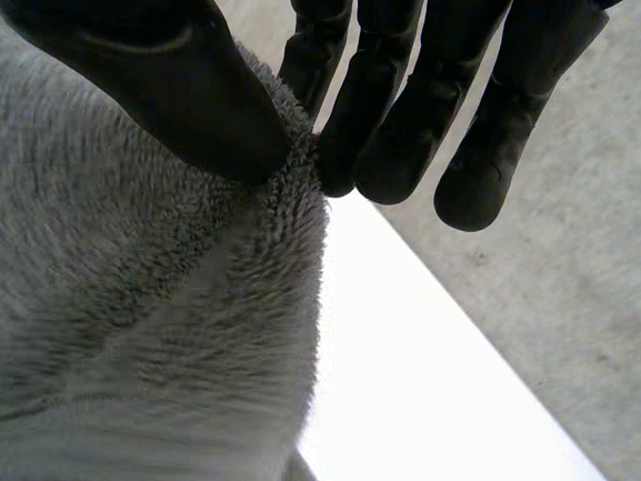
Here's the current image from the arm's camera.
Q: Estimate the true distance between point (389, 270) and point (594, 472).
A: 14.8 in
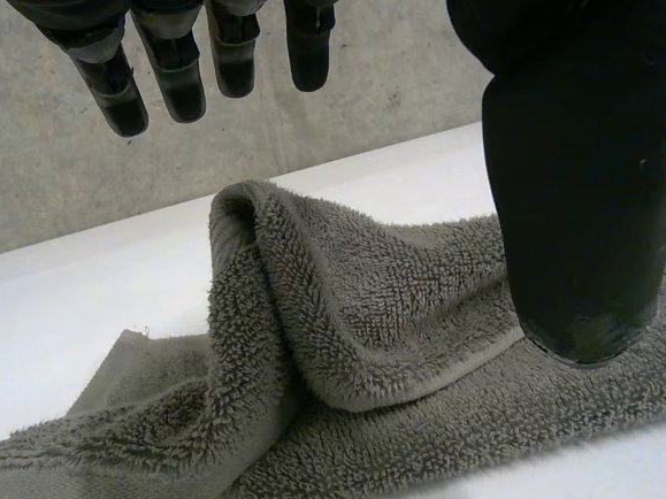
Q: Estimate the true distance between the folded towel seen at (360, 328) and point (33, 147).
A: 22.8 in
